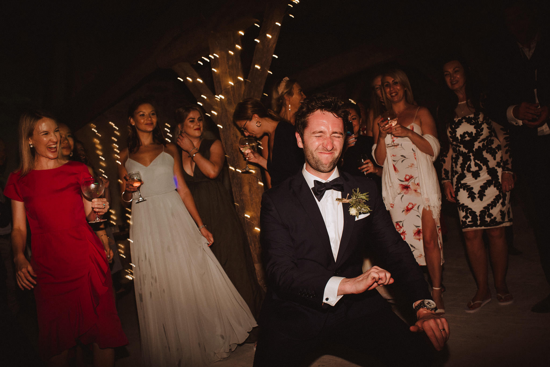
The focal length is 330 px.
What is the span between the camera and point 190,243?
2.79 metres

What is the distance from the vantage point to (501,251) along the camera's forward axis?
2.83 meters

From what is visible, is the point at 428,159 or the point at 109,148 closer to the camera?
the point at 428,159

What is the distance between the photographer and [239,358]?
267cm

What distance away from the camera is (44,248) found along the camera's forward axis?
7.13 feet

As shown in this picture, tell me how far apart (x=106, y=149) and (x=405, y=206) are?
6.31 metres

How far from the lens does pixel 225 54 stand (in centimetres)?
346

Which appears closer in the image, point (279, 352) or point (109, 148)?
point (279, 352)

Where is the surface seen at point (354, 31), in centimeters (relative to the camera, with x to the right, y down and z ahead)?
(194, -373, 815)

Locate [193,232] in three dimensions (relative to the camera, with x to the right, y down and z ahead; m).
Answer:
(-0.69, 0.42, 2.84)

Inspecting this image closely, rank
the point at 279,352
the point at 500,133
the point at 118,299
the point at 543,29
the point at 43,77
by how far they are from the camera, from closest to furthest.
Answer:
1. the point at 279,352
2. the point at 543,29
3. the point at 500,133
4. the point at 118,299
5. the point at 43,77

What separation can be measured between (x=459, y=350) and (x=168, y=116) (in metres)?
6.89

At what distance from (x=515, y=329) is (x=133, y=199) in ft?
10.2

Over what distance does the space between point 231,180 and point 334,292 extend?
231 cm

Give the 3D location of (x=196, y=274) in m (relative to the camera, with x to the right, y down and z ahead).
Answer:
(-0.65, 0.74, 2.74)

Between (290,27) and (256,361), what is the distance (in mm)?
7612

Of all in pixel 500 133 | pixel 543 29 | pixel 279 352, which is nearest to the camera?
pixel 279 352

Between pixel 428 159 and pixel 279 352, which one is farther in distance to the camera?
pixel 428 159

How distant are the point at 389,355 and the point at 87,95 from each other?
6087 mm

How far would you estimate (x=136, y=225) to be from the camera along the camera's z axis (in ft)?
8.88

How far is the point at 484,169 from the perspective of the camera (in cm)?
282

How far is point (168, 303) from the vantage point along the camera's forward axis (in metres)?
2.60

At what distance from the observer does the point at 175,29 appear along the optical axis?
12.9 feet
